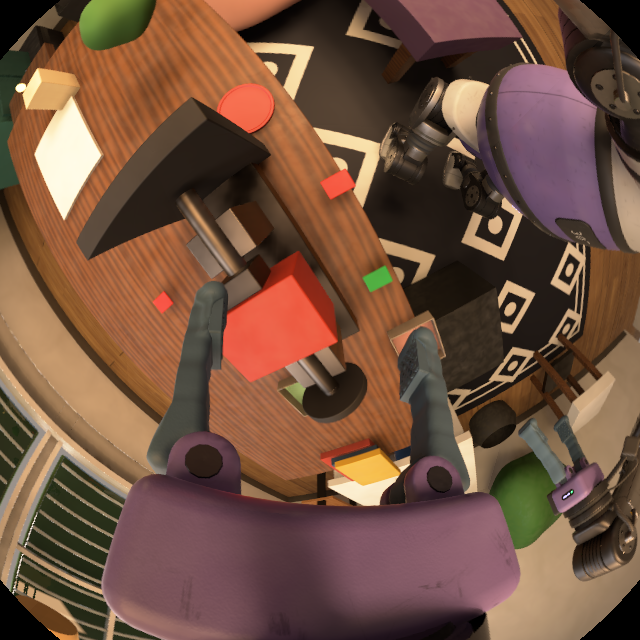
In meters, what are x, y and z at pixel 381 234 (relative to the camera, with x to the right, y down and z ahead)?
(0.297, -0.412, 1.126)

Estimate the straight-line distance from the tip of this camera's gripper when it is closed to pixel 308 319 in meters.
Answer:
0.145

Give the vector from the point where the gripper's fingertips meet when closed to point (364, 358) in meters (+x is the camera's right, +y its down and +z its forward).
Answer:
(0.111, 0.093, 0.469)

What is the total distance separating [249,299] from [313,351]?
0.327 feet

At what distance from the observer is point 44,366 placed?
1.017m

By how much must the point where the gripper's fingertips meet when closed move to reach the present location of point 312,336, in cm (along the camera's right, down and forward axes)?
(-0.9, 1.6, 15.6)

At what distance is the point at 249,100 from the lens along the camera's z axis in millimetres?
307

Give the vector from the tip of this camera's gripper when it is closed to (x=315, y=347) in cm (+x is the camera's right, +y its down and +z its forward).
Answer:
(-0.5, 3.0, 16.4)

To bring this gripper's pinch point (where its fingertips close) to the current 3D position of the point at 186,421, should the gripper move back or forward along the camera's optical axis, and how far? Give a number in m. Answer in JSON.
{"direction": "back", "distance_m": 0.079}

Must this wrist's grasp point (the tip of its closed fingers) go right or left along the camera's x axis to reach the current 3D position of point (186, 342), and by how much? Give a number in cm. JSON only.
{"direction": "left", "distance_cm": 5.0}

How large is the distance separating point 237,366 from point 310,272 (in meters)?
0.162

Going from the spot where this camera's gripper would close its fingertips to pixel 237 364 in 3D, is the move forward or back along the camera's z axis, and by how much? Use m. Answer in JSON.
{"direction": "forward", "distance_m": 0.179}

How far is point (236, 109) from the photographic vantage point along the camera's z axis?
1.033ft

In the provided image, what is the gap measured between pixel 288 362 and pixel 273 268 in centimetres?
12.9

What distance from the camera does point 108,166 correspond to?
0.339 metres

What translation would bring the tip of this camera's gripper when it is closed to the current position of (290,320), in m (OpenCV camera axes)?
(-0.033, -0.002, 0.145)

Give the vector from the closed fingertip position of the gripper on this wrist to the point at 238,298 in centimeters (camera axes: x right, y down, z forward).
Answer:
(-9.4, -2.8, 14.1)

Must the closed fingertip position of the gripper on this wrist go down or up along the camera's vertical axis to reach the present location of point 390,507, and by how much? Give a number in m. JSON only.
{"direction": "down", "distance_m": 0.036}

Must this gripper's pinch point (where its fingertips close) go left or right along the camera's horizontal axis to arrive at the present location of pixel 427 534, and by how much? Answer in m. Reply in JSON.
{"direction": "right", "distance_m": 0.021}

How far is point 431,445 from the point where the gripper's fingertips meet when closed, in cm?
8.5
